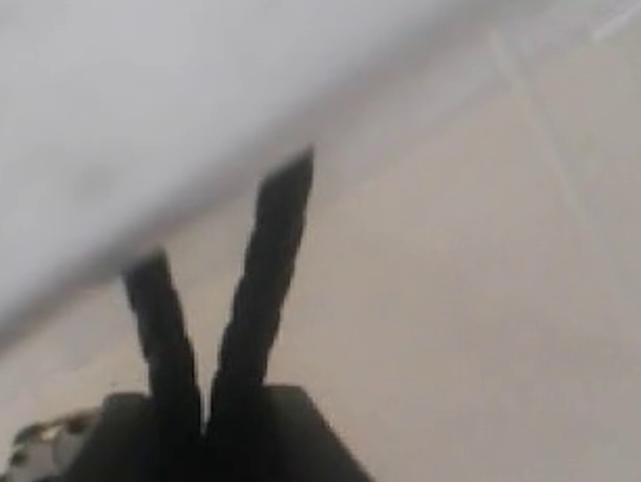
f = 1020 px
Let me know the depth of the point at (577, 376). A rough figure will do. 11 in
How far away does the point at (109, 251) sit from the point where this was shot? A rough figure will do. 11 in
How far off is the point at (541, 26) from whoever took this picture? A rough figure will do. 11 in
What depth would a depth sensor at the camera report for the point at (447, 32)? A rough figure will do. 11 in
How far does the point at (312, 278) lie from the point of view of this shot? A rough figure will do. 11 in
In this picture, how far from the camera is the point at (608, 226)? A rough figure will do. 11 in
